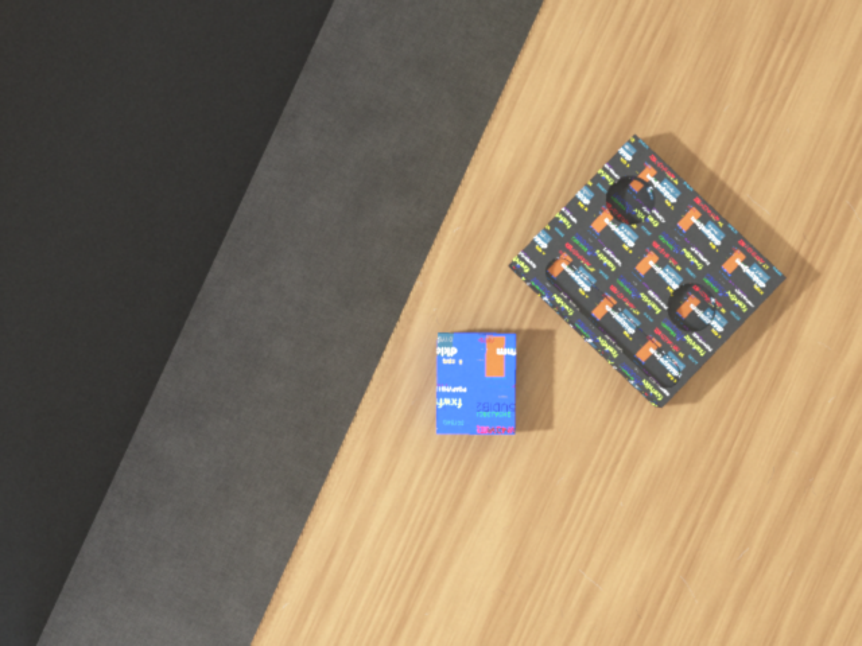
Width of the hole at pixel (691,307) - 4.4 centimetres
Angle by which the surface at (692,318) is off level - 0°
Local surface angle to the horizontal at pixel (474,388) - 0°
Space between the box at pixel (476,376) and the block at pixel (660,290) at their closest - 4.2 centimetres
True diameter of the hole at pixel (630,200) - 4.4 centimetres
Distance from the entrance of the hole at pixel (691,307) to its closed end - 1.4 centimetres
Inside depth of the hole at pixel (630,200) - 1.8 centimetres
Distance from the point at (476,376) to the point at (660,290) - 18.2 centimetres
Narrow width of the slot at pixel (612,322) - 2.6 centimetres
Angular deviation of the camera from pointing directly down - 2°
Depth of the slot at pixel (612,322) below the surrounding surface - 0.8 centimetres
